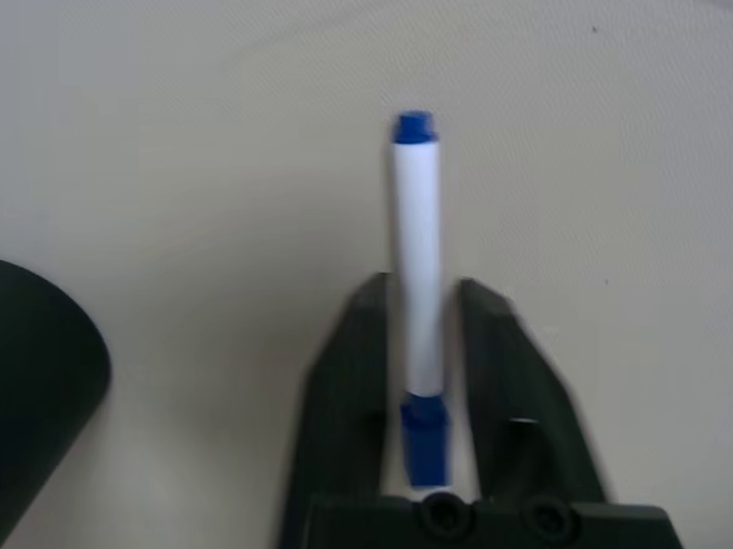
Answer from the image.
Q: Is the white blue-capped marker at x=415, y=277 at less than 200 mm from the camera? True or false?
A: True.
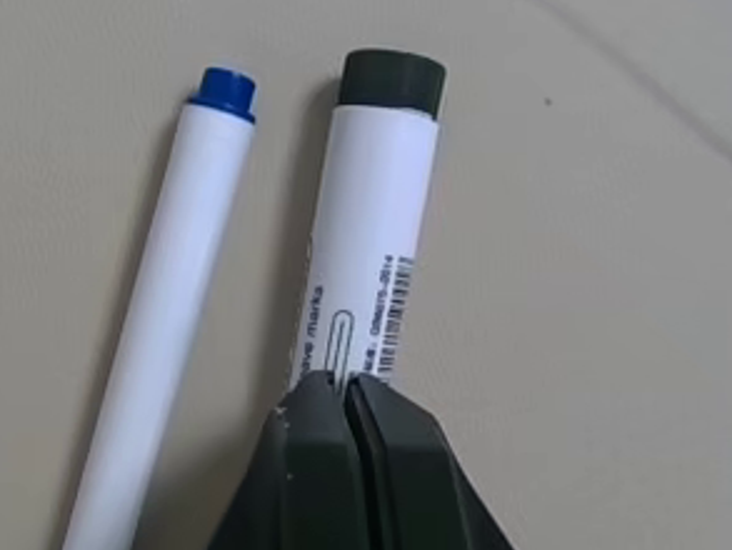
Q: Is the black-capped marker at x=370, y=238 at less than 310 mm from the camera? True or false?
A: True.
